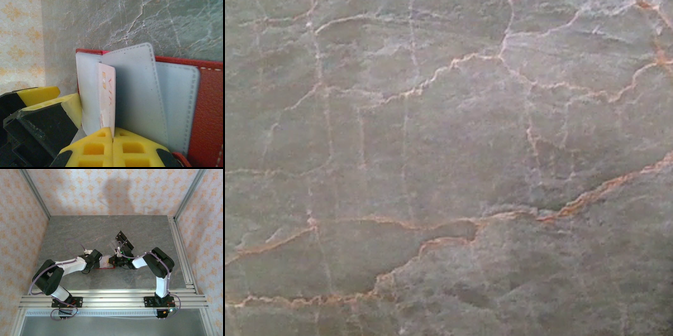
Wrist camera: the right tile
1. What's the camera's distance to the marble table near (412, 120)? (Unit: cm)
11.0cm
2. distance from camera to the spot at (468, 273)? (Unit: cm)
10.6cm
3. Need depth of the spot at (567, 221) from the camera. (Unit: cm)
10.2cm
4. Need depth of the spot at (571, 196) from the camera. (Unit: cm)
10.2cm
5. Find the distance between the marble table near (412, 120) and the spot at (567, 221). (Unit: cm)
4.0cm
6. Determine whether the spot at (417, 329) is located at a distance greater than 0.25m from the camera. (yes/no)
No
